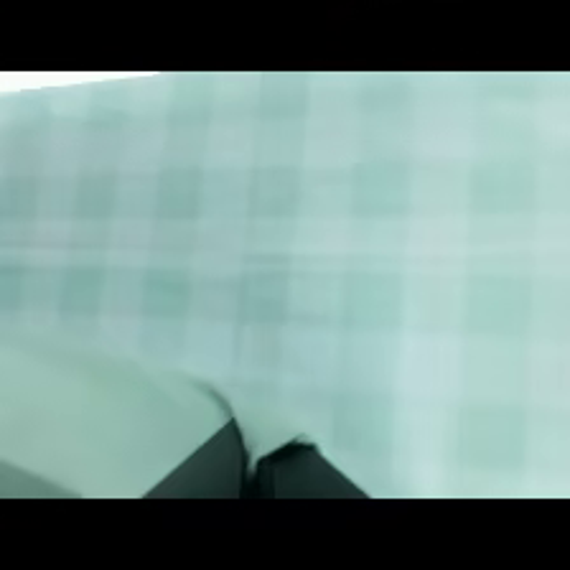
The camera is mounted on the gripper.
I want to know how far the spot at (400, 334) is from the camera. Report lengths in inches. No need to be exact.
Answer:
15 inches
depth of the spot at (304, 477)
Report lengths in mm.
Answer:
142 millimeters
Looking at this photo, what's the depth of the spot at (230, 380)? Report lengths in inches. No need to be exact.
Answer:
17 inches
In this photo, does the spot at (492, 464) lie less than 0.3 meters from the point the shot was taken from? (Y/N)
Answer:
N
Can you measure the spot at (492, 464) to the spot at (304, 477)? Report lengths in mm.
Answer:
258 millimeters
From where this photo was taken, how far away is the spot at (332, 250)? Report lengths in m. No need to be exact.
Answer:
0.42 meters
